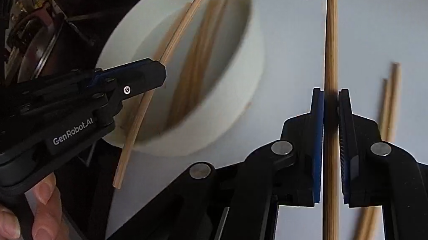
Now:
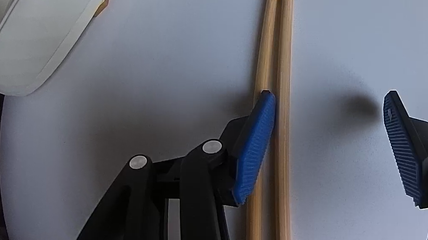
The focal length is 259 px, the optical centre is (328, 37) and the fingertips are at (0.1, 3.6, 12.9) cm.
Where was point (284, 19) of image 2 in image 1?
[390, 132]
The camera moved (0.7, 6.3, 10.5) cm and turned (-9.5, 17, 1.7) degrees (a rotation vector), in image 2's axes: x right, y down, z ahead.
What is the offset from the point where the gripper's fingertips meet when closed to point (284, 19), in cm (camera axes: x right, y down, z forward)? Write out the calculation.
In image 1: (390, 132)
Lens distortion: too large to triangulate
Depth ≈ 14.7 cm
Right of the camera = (x - centre x) * depth / focal length = (284 - 328) * 14.7 / 259 = -2.5 cm
Down from the camera = (y - centre y) * depth / focal length = (19 - 37) * 14.7 / 259 = -1.0 cm
From the fingertips = (right, down, depth) - fingertips = (-2.5, -1.0, 14.7) - (0.1, 3.6, 12.9) = (-2.6, -4.6, 1.8) cm
If I closed now, would that point be between the fingertips? no
